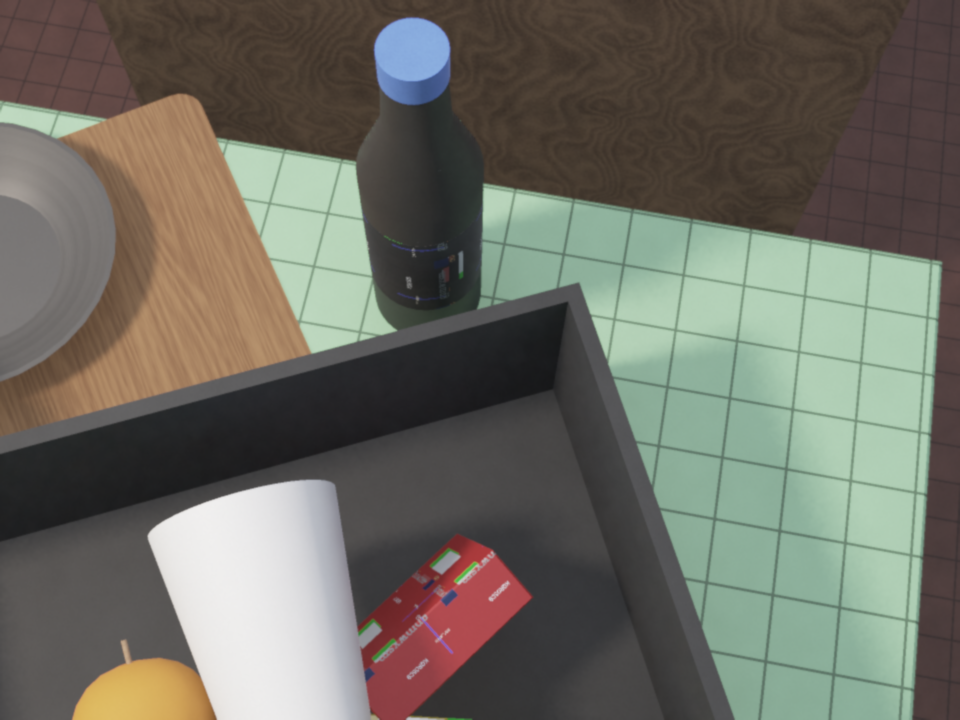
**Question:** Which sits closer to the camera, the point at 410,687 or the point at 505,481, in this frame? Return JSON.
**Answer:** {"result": "point at 410,687"}

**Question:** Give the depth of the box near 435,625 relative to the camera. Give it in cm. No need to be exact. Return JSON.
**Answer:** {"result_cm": 59}

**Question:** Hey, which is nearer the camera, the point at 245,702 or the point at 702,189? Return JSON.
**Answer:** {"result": "point at 245,702"}

